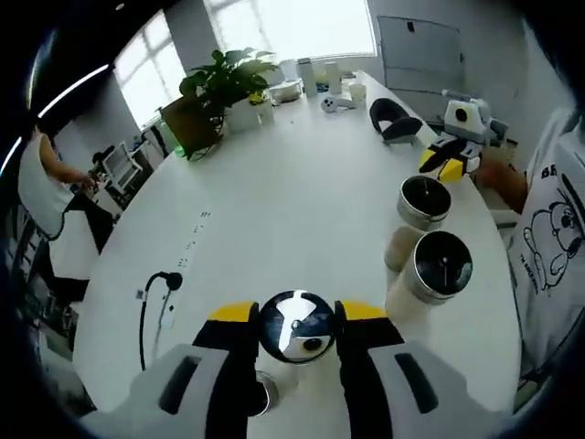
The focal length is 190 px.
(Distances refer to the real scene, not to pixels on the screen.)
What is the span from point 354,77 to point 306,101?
2.159ft

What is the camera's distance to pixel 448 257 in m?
0.11

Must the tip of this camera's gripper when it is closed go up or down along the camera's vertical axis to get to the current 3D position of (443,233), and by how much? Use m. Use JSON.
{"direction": "up", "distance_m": 0.037}

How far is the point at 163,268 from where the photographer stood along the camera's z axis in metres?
0.33

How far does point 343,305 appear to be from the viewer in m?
0.10

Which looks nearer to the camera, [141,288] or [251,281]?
[251,281]

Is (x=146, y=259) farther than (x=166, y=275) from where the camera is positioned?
Yes

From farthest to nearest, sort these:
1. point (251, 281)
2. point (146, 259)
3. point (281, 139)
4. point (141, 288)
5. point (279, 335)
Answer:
point (281, 139), point (146, 259), point (141, 288), point (251, 281), point (279, 335)

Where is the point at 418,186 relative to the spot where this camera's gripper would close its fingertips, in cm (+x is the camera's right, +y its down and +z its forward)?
(11.8, -8.1, 3.4)

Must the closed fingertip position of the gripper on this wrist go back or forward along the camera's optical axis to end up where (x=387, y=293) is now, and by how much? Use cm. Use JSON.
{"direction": "forward", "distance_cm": 9.1}

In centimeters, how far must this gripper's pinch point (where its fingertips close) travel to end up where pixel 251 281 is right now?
16.9

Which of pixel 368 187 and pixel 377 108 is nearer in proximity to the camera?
pixel 368 187

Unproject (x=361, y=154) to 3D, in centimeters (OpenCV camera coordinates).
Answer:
(14.9, -15.0, 42.0)

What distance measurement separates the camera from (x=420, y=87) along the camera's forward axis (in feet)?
4.51

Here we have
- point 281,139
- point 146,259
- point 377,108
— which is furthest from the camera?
point 281,139

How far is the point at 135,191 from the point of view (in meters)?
1.88

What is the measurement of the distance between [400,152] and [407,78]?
1833 millimetres

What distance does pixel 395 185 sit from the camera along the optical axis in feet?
1.09

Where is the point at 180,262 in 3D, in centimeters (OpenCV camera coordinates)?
(-24.0, 9.1, 33.0)

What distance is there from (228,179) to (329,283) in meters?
0.38

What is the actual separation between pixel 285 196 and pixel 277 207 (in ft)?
0.10

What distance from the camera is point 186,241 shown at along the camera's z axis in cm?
36.2

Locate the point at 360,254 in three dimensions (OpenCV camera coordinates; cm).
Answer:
(8.9, 5.4, 26.2)

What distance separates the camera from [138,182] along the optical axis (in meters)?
1.91

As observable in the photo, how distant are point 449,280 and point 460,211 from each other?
250mm

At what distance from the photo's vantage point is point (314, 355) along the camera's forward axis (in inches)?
3.31

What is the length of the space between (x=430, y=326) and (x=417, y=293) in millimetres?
122
